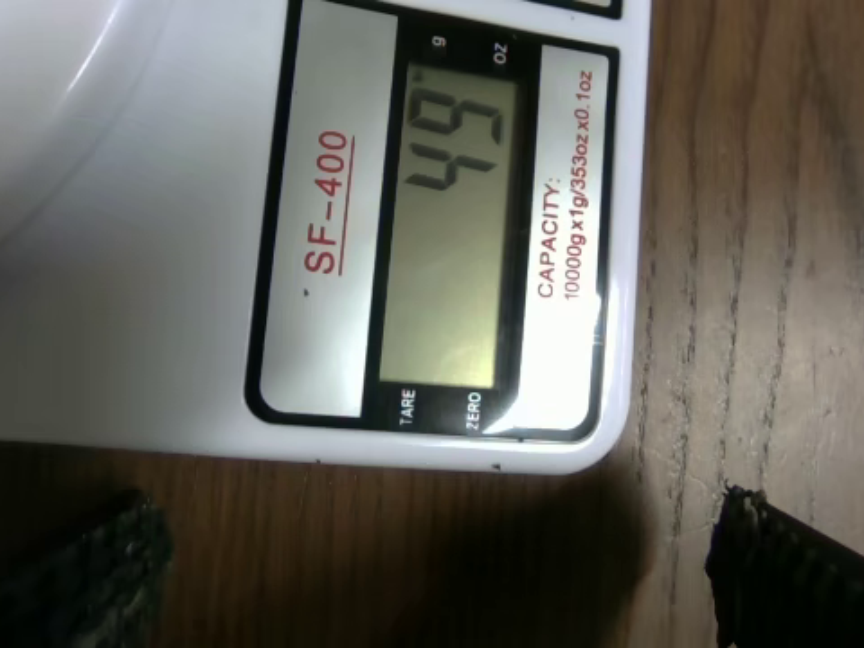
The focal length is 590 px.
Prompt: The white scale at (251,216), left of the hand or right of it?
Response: left

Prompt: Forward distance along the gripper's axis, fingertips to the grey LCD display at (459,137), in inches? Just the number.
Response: 1.2

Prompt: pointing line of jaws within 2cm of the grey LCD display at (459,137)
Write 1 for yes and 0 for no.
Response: 0

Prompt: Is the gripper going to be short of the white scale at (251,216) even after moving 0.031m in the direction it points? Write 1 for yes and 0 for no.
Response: 0

